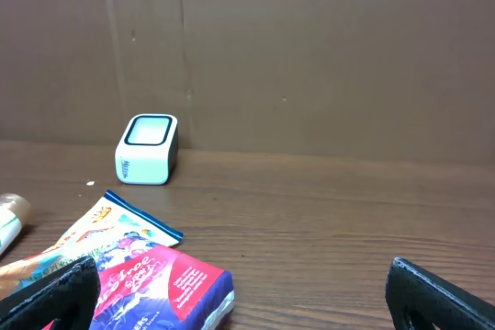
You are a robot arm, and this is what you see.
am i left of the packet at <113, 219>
No.

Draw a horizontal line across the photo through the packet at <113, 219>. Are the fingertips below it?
Yes.

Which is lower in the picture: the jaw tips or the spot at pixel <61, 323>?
The spot at pixel <61, 323>.

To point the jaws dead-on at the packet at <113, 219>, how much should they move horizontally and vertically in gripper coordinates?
Left 6.1 inches; down 5.4 inches.

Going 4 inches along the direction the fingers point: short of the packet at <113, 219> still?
Yes.

